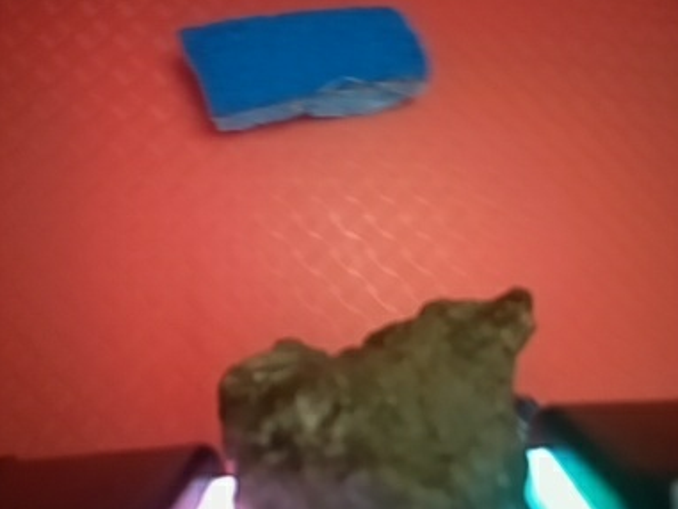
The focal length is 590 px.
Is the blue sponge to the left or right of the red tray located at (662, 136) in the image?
Left
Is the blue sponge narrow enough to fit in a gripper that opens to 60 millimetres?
Yes
